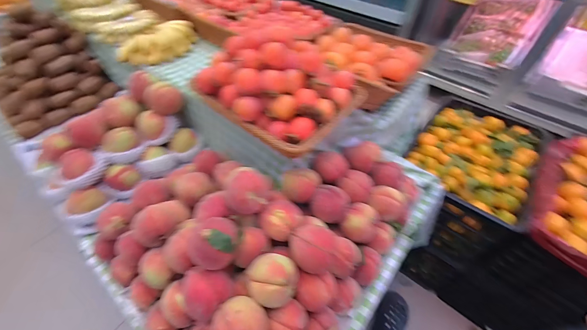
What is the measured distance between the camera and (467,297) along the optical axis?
87.5 cm

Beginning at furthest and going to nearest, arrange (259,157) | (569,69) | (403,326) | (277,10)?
1. (569,69)
2. (277,10)
3. (403,326)
4. (259,157)

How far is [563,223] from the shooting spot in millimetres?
631

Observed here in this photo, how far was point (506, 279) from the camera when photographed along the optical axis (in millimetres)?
738

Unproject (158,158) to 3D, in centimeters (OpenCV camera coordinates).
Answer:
(-35.6, -1.6, 67.2)

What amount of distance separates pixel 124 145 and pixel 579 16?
6.254ft

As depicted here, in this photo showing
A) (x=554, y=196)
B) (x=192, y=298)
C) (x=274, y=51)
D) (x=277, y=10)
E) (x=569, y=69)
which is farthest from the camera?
(x=569, y=69)

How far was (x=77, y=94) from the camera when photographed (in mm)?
798

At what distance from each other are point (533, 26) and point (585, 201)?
1.413m

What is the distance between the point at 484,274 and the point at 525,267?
0.137m

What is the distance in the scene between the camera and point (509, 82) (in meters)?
1.516

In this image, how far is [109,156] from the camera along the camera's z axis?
60.8 centimetres

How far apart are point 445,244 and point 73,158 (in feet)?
3.501

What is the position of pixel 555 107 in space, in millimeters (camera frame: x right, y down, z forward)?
(1514, -334, 1476)

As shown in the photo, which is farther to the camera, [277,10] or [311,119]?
[277,10]

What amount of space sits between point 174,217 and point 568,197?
3.153 feet

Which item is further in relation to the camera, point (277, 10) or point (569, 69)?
point (569, 69)

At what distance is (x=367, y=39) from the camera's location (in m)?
0.851

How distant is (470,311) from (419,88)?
786mm

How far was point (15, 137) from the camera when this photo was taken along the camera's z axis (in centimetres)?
72.4

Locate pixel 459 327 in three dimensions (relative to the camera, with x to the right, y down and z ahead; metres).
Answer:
(0.618, 0.607, 0.953)

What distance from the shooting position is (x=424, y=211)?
2.041ft
